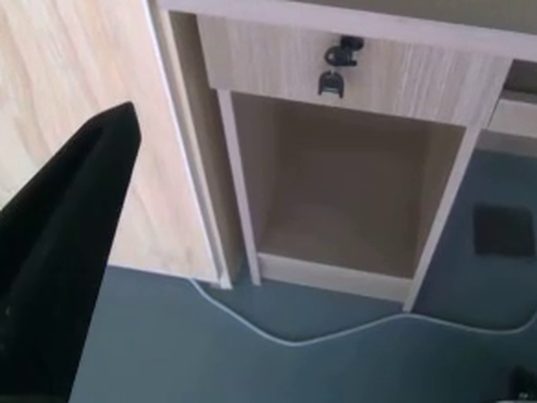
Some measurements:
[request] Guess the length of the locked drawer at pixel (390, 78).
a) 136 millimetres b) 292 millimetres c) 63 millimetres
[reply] b) 292 millimetres
